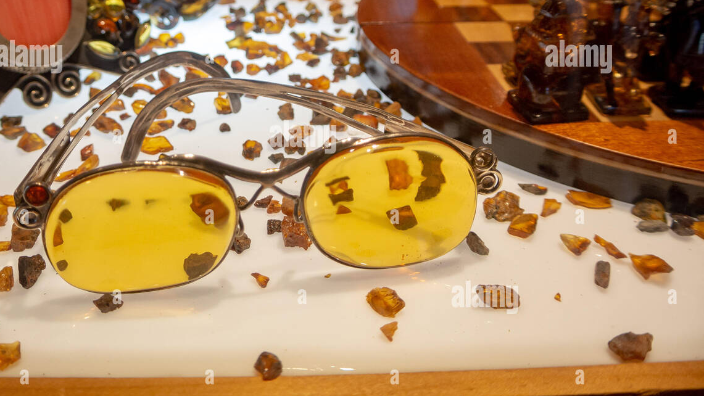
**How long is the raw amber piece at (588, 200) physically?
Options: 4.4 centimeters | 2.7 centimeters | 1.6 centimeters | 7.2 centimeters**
1.6 centimeters

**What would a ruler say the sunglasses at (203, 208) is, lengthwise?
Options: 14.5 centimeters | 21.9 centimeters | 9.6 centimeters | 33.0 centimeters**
14.5 centimeters

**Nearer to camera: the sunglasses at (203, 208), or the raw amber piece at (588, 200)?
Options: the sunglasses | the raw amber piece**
the sunglasses

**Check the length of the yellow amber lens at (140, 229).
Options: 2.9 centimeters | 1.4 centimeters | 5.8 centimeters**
5.8 centimeters

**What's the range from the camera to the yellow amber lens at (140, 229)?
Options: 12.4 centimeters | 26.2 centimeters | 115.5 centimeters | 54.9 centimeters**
26.2 centimeters

